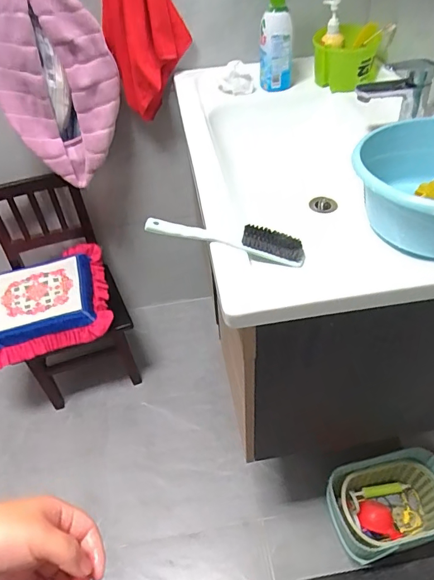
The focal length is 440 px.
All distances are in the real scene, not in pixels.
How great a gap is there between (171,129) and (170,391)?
782mm

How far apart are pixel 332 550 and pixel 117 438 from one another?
660 millimetres

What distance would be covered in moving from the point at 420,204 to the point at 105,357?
1.004m

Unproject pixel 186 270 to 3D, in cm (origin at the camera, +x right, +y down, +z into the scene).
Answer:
(-10.6, -6.8, 150.5)

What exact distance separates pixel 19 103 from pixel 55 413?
887 mm

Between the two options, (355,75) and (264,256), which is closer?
(264,256)

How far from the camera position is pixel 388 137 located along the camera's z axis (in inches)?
26.72

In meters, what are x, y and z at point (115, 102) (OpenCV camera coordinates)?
(-0.232, -0.427, 1.008)

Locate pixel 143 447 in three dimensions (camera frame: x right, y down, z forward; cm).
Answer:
(-21.8, 46.3, 130.1)

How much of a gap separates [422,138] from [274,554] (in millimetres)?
962

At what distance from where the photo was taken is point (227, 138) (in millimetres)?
978

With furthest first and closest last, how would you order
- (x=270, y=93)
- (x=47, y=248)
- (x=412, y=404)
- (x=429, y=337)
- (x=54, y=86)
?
(x=47, y=248) > (x=270, y=93) > (x=54, y=86) > (x=412, y=404) > (x=429, y=337)

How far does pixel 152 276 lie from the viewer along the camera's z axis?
1.519 m

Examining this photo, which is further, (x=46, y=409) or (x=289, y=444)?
(x=46, y=409)

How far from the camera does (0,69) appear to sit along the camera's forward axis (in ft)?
3.091

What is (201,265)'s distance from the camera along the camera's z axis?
58.81 inches

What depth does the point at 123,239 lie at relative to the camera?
1.348 m

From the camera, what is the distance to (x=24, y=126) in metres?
1.052

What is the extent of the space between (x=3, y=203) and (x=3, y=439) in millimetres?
704

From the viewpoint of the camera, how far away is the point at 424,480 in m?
1.102

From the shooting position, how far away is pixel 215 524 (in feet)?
3.695

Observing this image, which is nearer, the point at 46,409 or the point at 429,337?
the point at 429,337

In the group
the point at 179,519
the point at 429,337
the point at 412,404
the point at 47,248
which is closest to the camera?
the point at 429,337
